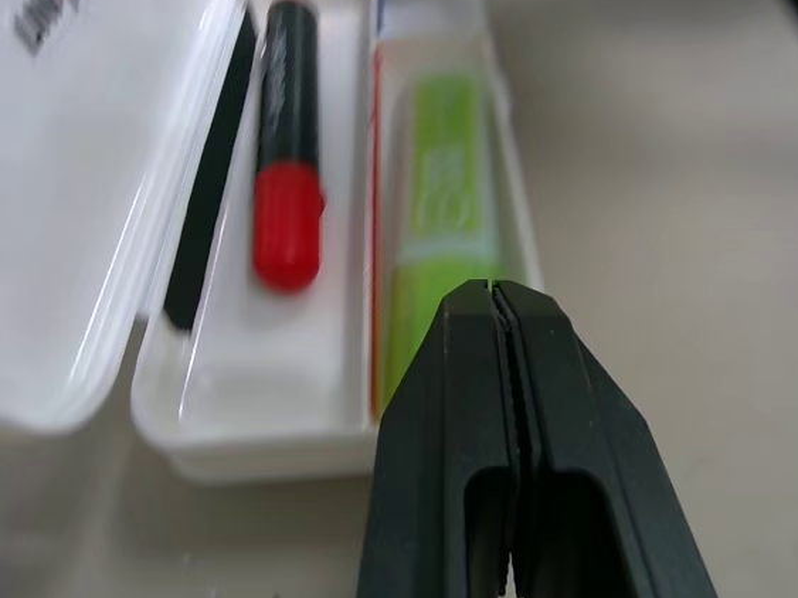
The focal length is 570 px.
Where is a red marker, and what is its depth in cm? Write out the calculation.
Location: (288, 190)
Edge pixels: (260, 143), (317, 145)
Size in the image = sqrt((317 - 260)^2 + (145 - 143)^2) = 57 px
Physical size: about 1.5 cm
Depth = focal length * physical size / size in the image = 570 * 1.5 / 57 = 15.0 cm
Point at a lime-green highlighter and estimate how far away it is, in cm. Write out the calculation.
Location: (448, 247)
Edge pixels: (396, 238), (498, 247)
Size in the image = sqrt((498 - 396)^2 + (247 - 238)^2) = 102 px
Physical size: about 2.5 cm
Depth = focal length * physical size / size in the image = 570 * 2.5 / 102 = 14.0 cm
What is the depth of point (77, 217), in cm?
11.8
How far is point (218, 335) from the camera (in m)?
0.136
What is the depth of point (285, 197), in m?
0.142
